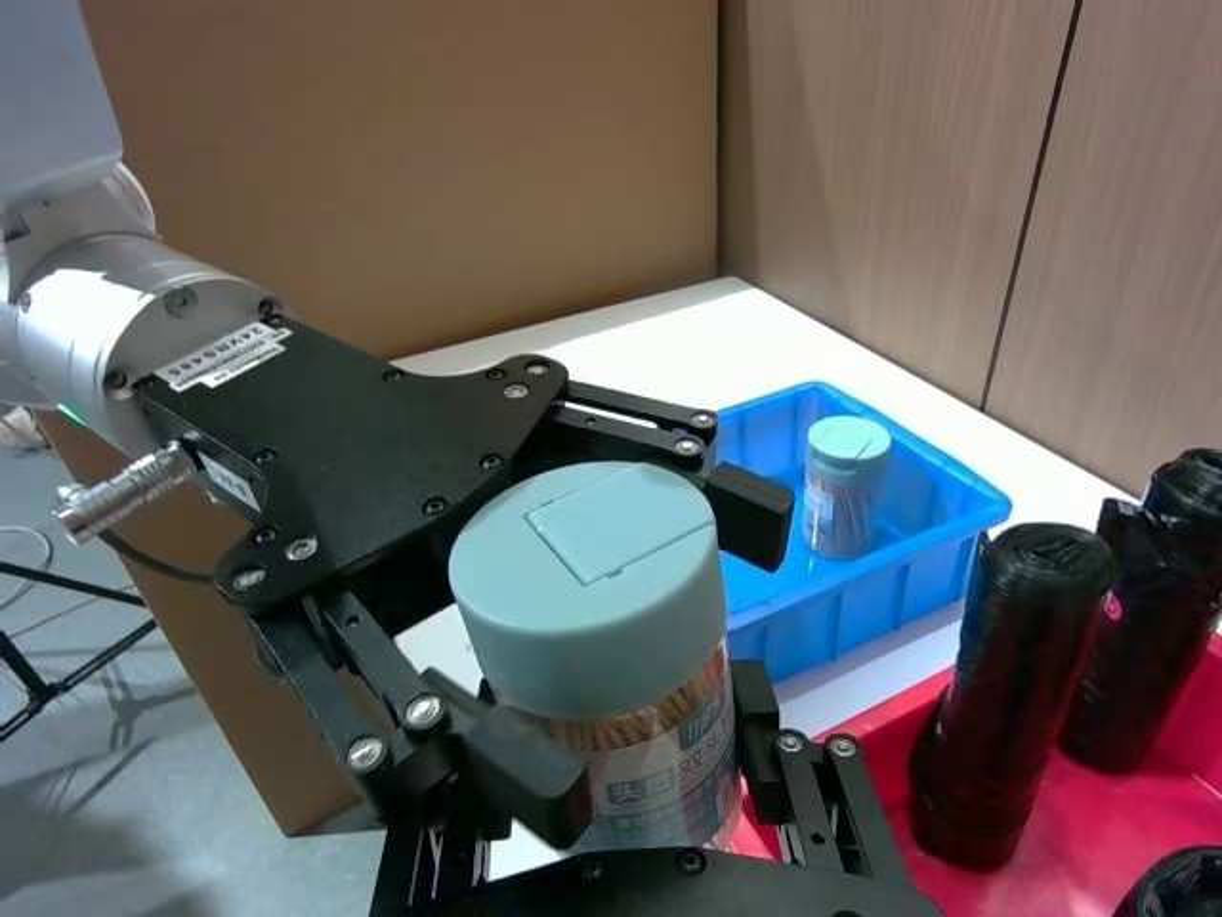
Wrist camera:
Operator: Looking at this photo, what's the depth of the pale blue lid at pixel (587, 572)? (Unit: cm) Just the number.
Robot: 12.5
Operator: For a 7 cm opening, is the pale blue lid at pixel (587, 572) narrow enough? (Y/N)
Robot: Y
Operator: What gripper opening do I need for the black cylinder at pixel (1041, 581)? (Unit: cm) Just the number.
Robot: 4.0
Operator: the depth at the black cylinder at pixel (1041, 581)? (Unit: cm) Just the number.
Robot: 24.2
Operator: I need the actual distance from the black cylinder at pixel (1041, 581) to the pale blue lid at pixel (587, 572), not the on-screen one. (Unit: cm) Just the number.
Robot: 18.7
